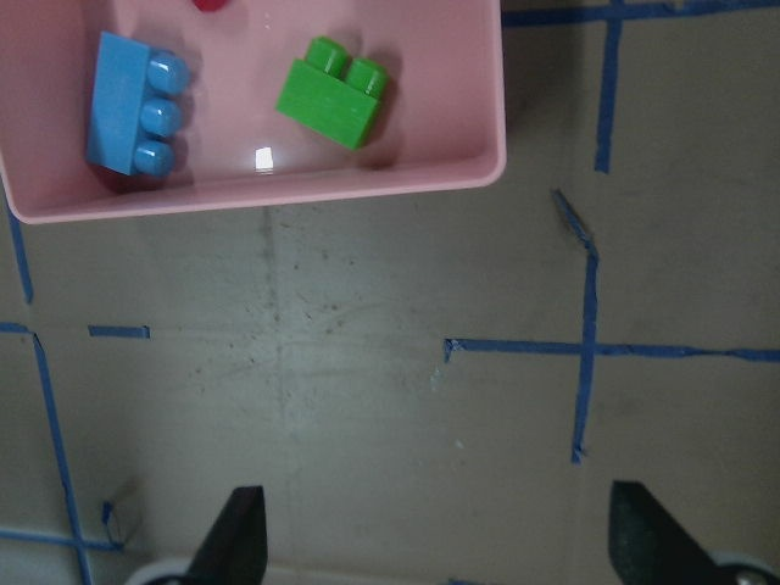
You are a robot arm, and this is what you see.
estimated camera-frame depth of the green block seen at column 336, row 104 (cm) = 38
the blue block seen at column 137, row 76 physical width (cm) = 6
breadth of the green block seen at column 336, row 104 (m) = 0.06
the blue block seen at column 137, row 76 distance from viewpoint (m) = 0.40
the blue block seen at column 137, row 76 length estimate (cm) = 9
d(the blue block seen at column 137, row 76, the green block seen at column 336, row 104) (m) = 0.15
